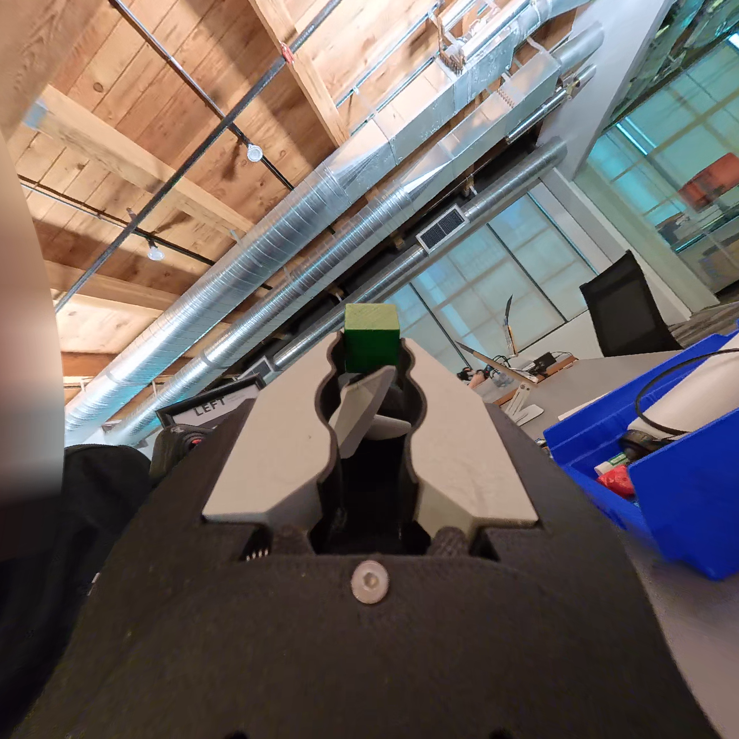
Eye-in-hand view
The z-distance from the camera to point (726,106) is 3.71 metres.
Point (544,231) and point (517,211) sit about 0.53 metres from each other.
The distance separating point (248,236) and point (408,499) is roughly 3.24 metres.
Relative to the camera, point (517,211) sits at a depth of 4.87 metres.
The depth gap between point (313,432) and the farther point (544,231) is 4.67 metres.
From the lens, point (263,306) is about 3.66 metres away.
